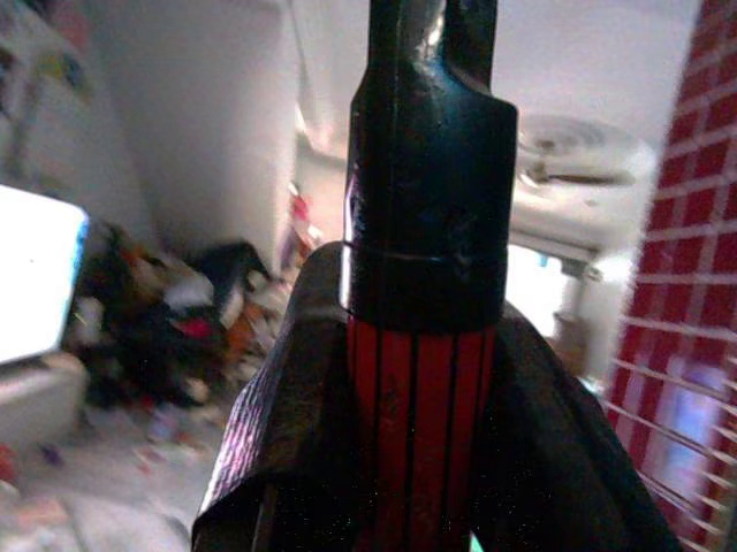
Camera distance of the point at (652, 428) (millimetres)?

454 mm

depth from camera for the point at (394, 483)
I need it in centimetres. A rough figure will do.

6 cm

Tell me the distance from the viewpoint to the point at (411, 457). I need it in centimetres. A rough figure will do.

6 cm

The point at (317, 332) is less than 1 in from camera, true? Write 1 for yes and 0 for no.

0

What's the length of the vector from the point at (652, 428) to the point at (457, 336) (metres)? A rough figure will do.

0.50 m

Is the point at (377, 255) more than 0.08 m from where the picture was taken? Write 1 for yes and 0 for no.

0

